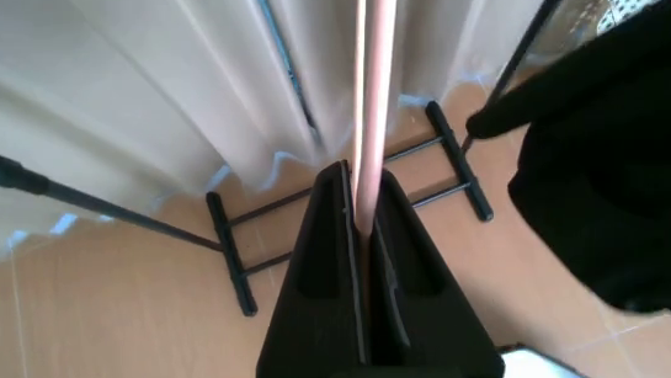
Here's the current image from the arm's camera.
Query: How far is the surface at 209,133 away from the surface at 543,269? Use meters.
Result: Around 0.996 m, point to point.
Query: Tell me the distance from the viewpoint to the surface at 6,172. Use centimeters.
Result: The depth is 45.3 cm.
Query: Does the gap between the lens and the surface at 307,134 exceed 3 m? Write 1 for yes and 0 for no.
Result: 0
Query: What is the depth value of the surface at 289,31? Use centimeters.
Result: Maybe 73.2 cm.
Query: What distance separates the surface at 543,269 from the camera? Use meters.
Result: 1.167 m.
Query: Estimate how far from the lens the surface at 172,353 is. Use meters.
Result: Depth: 1.244 m.
